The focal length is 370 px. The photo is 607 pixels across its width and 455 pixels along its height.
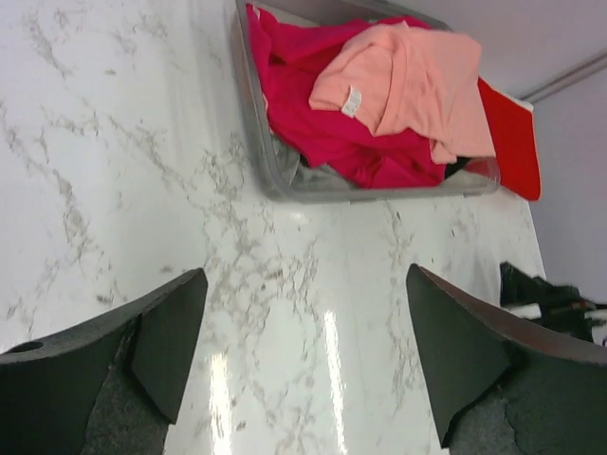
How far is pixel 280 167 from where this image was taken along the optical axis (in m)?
0.448

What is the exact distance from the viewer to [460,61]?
0.562 metres

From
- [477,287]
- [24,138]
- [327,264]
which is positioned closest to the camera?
[24,138]

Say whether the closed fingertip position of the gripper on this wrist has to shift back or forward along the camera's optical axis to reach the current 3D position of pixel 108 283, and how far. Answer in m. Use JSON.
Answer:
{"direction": "forward", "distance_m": 0.210}

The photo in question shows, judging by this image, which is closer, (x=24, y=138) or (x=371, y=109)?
(x=24, y=138)

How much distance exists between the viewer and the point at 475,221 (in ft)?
2.265

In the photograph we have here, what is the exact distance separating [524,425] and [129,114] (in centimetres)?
44.6

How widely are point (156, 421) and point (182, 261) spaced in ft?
1.035

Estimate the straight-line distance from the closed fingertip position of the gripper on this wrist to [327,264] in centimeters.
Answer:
35.0

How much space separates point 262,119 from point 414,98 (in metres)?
0.231

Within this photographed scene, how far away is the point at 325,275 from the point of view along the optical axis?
1.611ft

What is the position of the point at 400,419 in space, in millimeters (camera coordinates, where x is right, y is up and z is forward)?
(125, -258, 499)

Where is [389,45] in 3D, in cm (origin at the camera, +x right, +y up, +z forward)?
(10.7, 24.3, 48.8)

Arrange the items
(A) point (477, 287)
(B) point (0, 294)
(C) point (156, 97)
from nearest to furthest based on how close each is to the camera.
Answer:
(B) point (0, 294) < (C) point (156, 97) < (A) point (477, 287)

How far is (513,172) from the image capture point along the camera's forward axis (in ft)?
2.320

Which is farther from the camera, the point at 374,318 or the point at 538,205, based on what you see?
the point at 538,205

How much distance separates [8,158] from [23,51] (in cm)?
11.6

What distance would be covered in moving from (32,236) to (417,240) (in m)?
0.502

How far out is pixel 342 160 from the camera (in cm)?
49.0

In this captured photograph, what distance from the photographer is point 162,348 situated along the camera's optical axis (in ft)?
0.345

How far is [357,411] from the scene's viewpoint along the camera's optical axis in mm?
467

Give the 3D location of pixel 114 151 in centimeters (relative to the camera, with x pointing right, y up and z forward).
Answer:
(-20.6, 8.3, 39.1)

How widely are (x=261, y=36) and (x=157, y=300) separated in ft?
1.228

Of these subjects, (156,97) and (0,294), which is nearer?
(0,294)

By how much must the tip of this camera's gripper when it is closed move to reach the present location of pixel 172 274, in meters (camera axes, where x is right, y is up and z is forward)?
(-0.143, -0.029, 0.243)

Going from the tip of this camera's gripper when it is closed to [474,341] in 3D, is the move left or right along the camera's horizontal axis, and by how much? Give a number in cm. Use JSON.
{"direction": "right", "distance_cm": 4.1}

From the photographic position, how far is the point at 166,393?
0.108 meters
